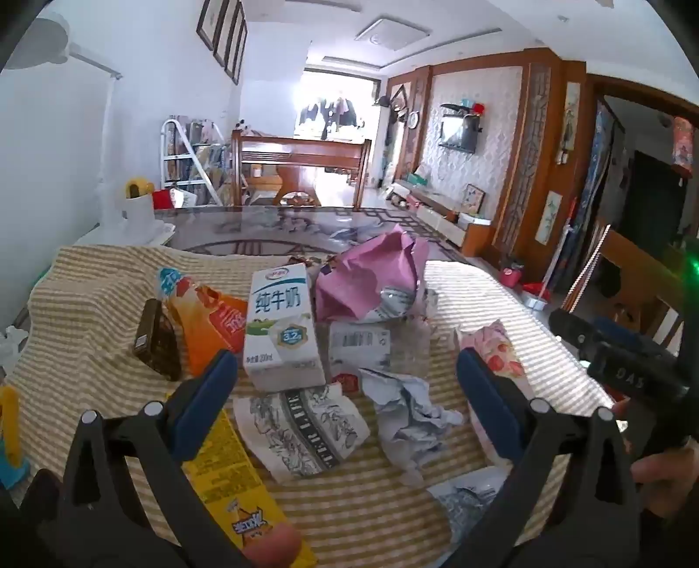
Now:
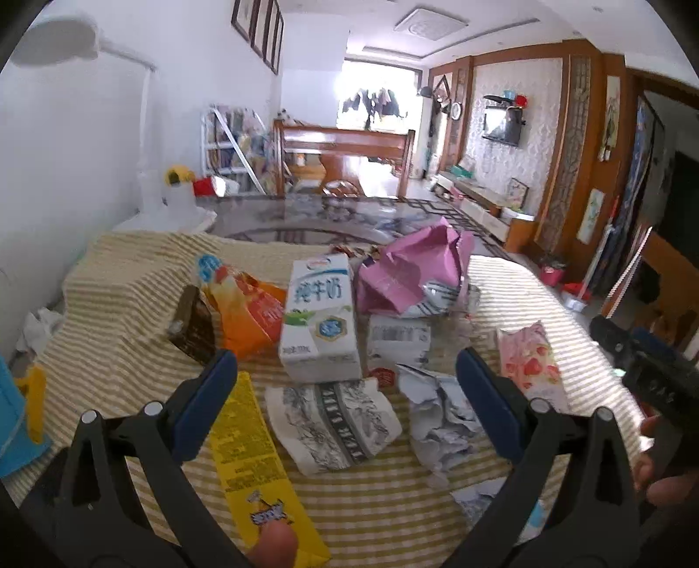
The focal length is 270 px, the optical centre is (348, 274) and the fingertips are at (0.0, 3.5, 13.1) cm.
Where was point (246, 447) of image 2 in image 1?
[219, 457]
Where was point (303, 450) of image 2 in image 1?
[275, 458]
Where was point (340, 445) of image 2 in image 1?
[310, 450]
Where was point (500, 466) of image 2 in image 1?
[472, 461]
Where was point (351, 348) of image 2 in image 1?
[313, 355]
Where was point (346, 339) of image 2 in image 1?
[307, 346]
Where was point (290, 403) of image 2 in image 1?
[257, 412]
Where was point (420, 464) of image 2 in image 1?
[391, 464]
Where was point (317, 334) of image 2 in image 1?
[279, 342]
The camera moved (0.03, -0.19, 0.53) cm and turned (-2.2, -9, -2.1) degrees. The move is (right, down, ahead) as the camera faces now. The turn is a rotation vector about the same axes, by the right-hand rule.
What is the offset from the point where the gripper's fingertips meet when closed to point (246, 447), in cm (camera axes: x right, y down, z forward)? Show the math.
Same point in image 1: (219, 457)
Lens distortion: too large to triangulate
Depth ≈ 12.2 cm
Right of the camera ≈ -5.8 cm
Down from the camera ≈ 9.9 cm
From the fingertips = (right, down, depth) − fingertips = (-5.8, 9.9, 12.2) − (0.0, 3.5, 13.1) = (-5.8, 6.4, -0.9) cm
Between the fingers? no
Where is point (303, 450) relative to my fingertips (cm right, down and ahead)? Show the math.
Same point in image 1: (275, 458)
Lens distortion: too large to triangulate
Depth ≈ 16.1 cm
Right of the camera ≈ -3.2 cm
Down from the camera ≈ 12.6 cm
From the fingertips = (right, down, depth) − fingertips = (-3.2, 12.6, 16.1) − (0.0, 3.5, 13.1) = (-3.2, 9.1, 3.0) cm
Between the fingers? no
